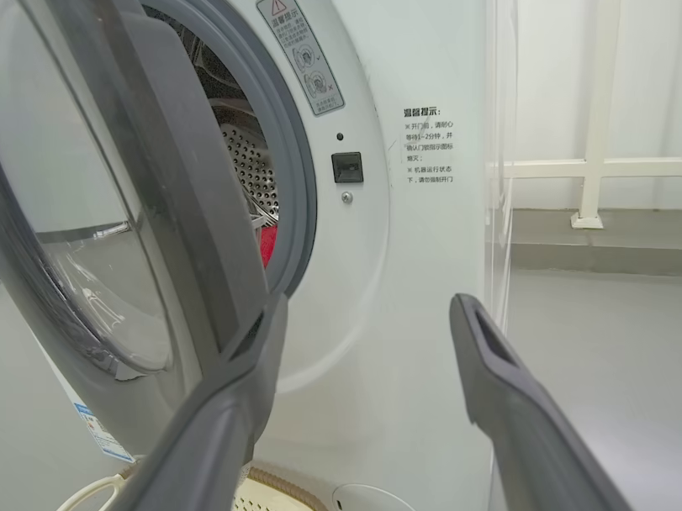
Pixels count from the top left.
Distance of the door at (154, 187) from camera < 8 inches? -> yes
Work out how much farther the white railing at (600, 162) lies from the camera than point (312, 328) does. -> Estimated 21.5 inches.
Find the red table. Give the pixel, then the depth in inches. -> I'd need a view that shows the red table, and this one doesn't.
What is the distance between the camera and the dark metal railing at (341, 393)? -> I can't spot any dark metal railing.
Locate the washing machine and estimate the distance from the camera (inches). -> (406, 290), 11.8 inches
